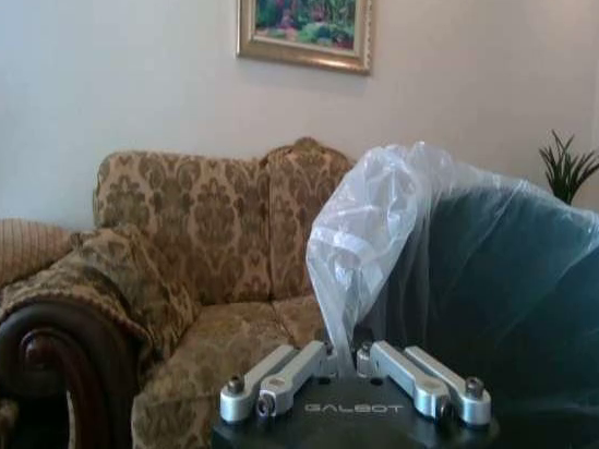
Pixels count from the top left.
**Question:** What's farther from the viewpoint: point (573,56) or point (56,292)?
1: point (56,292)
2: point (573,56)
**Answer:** 2

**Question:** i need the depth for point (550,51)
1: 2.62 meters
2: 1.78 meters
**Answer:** 1

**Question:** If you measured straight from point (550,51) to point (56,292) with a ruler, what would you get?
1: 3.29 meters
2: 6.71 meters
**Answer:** 1

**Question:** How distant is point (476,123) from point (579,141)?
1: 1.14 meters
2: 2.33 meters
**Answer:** 1

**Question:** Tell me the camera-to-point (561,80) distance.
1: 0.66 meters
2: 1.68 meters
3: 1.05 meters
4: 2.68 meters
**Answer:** 4

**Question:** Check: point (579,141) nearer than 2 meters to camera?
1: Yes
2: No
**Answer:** 2

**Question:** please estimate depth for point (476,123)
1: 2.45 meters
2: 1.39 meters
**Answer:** 1

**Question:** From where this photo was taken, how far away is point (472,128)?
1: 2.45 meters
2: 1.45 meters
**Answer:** 1

